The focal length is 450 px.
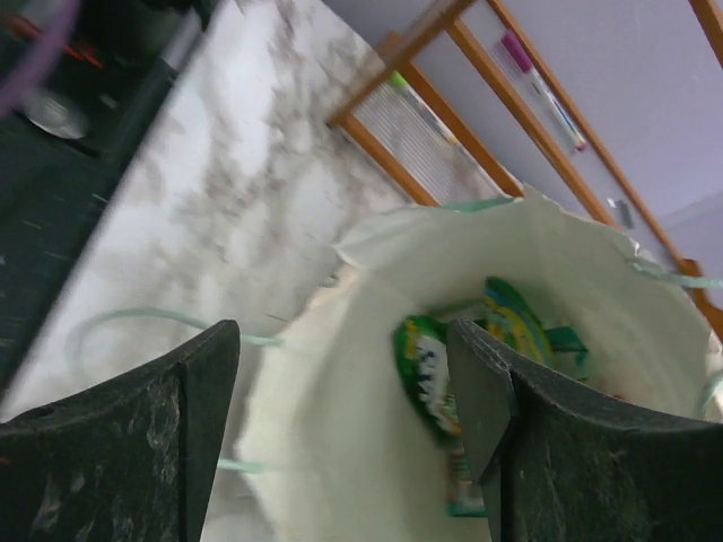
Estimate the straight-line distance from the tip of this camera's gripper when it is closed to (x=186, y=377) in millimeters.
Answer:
59

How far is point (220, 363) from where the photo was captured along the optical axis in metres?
0.127

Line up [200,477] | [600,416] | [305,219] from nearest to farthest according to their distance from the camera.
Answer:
[600,416], [200,477], [305,219]

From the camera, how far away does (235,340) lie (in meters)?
0.143

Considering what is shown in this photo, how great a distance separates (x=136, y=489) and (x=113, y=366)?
0.671 ft

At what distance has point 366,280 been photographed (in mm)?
300

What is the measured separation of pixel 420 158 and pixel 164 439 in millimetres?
493

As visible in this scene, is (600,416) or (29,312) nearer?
(600,416)

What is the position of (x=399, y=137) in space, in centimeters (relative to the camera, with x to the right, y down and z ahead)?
(4.2, -16.0, 52.3)

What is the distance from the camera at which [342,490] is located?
29.6 centimetres

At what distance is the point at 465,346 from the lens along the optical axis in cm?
12.4

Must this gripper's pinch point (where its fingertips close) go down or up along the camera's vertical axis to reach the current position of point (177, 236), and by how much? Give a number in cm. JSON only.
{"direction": "up", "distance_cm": 4.4}

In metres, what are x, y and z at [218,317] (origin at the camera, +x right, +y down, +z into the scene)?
(-0.100, 0.031, 0.306)

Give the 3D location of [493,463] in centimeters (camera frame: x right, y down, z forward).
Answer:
(2.9, 4.3, 10.0)

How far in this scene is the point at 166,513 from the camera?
0.091 meters

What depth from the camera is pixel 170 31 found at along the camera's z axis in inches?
12.93

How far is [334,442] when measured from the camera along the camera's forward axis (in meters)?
0.310

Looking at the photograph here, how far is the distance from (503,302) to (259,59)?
31.4 cm

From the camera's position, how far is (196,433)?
107 mm

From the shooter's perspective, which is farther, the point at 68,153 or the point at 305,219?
the point at 305,219

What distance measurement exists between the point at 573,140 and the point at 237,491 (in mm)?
424

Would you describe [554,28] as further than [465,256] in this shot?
Yes

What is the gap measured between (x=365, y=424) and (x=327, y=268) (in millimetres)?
133

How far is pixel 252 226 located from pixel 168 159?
0.250ft

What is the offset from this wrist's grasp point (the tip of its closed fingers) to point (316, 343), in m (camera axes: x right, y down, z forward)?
(-0.023, 0.027, 0.134)

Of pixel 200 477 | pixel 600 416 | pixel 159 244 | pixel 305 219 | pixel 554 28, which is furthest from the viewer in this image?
pixel 554 28

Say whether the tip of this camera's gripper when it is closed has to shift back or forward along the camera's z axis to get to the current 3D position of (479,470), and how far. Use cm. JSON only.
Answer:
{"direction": "back", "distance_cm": 3.7}
